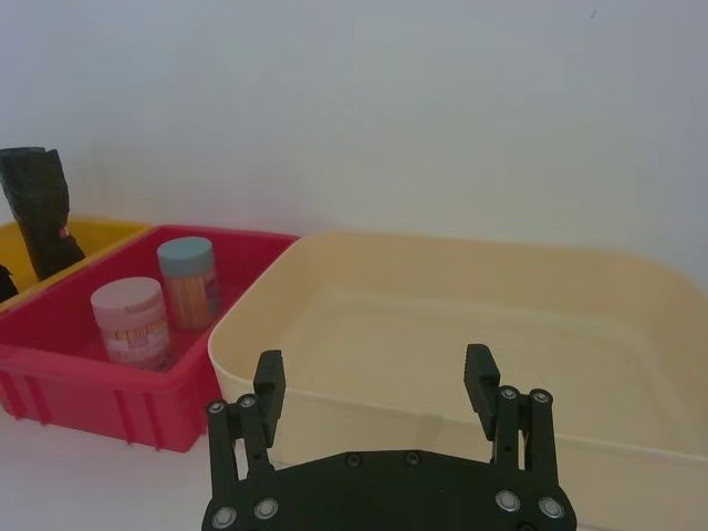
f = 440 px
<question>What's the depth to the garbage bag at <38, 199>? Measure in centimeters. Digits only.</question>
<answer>39</answer>
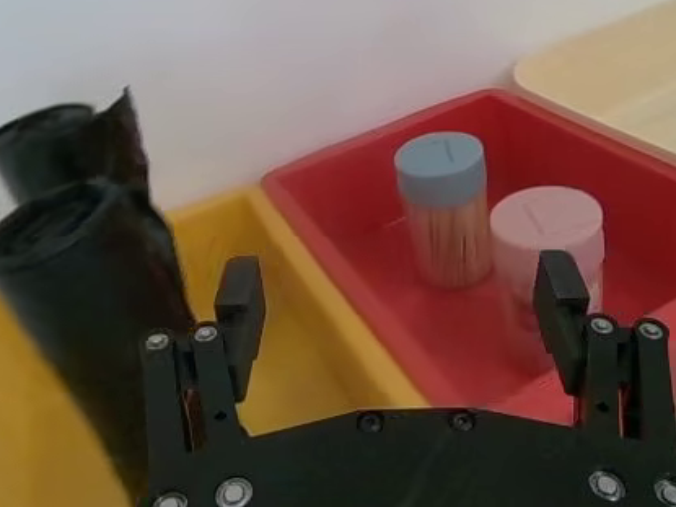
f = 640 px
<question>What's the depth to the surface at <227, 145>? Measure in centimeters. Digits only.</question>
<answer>41</answer>
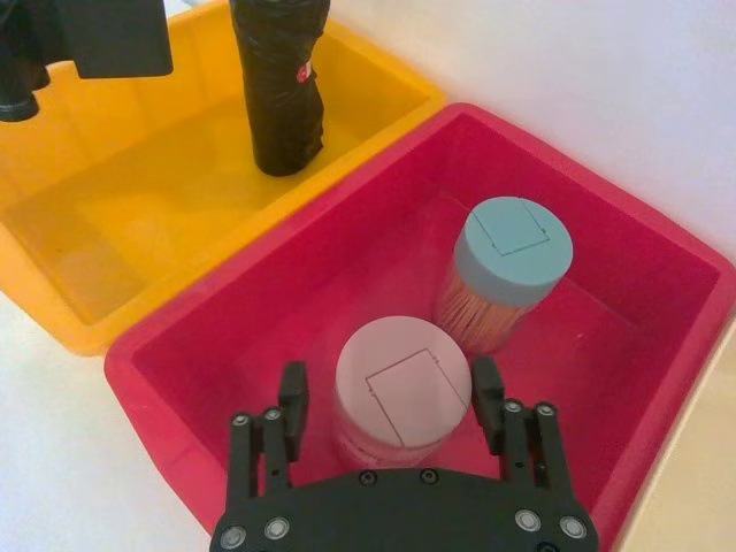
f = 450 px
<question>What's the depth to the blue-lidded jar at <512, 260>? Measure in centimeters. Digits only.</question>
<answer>19</answer>
